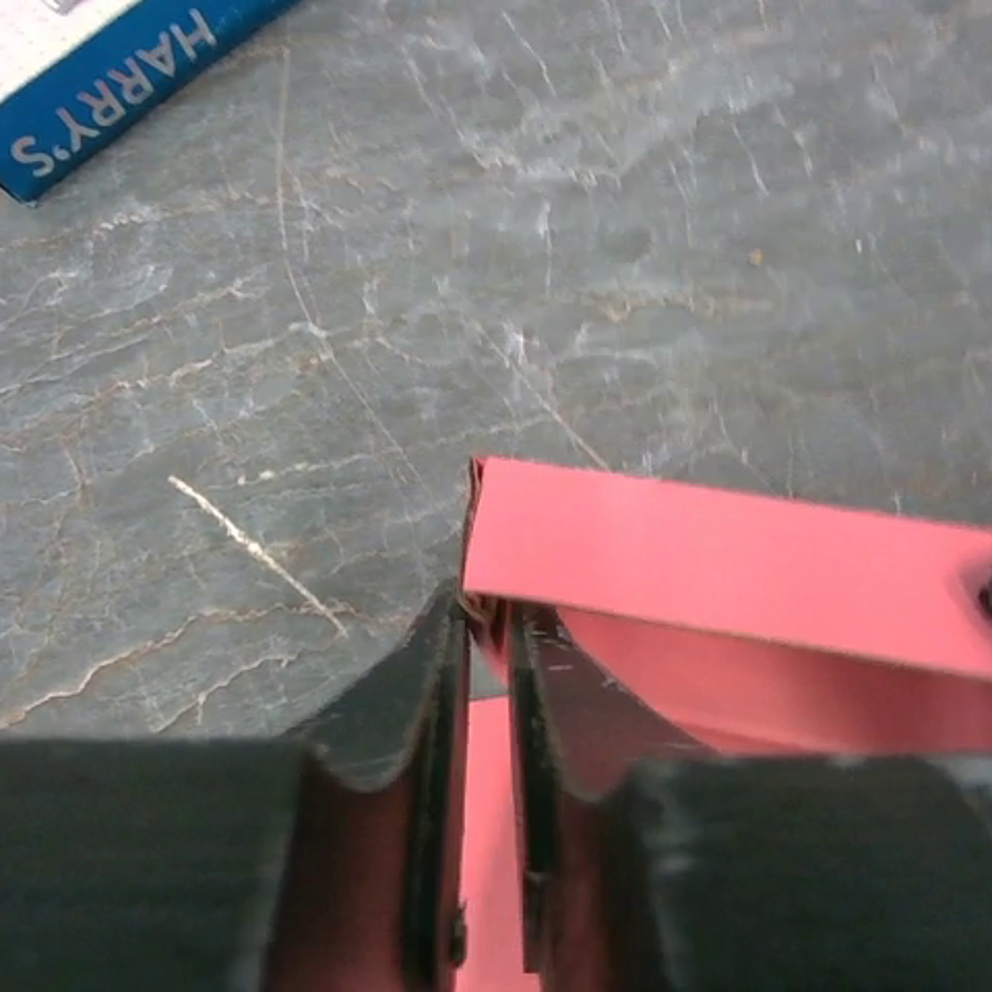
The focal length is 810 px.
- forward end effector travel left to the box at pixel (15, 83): 16.4 cm
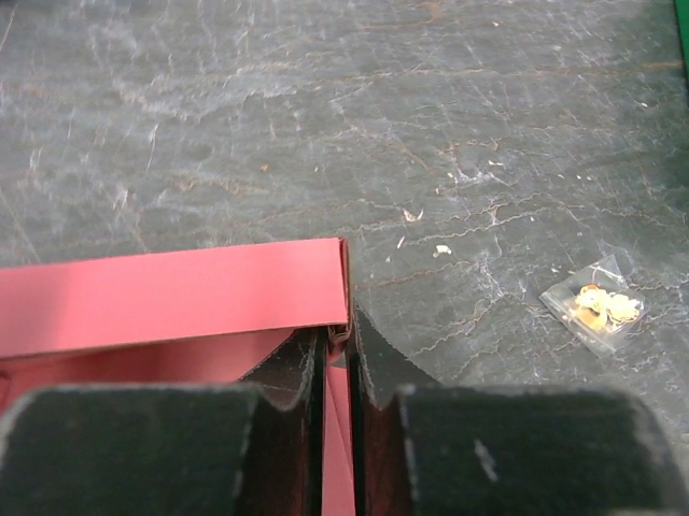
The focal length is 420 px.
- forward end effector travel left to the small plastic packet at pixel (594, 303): 3.4 cm
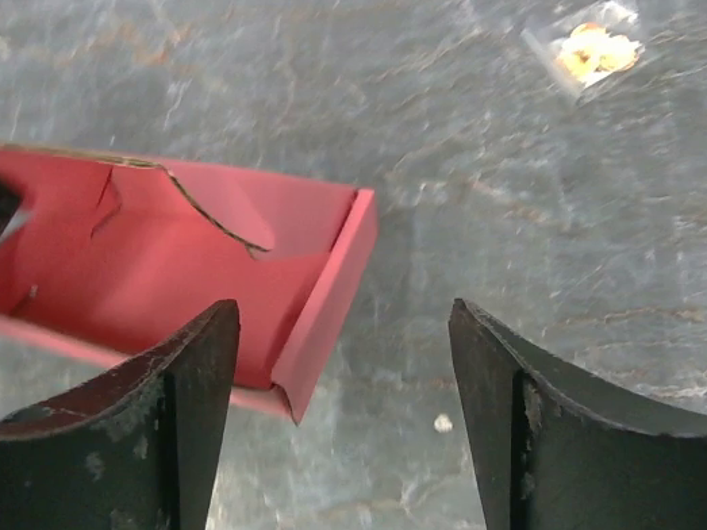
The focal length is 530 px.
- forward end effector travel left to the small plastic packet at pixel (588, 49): 13.5 cm
